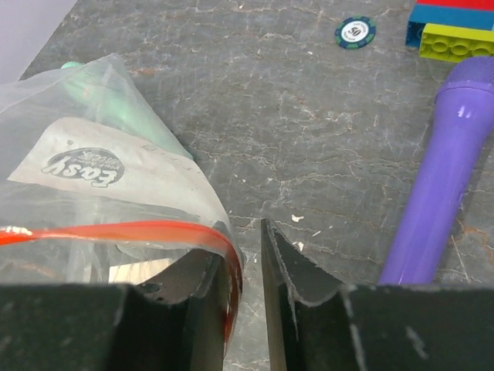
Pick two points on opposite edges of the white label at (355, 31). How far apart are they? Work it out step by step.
Actual size ≈ 2.7 cm
Endpoints: (341, 31), (368, 31)
Size in pixels = 368 − 341 = 27 px
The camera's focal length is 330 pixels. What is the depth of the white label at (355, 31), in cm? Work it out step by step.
Depth = focal length × actual size ÷ size in pixels = 330 × 2.7 ÷ 27 = 33.0 cm
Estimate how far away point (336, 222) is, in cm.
28.5
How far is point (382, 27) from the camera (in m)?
0.333
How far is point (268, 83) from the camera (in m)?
0.356
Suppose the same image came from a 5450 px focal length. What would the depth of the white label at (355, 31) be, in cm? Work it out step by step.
Depth = focal length × actual size ÷ size in pixels = 5450 × 2.7 ÷ 27 = 545.0 cm
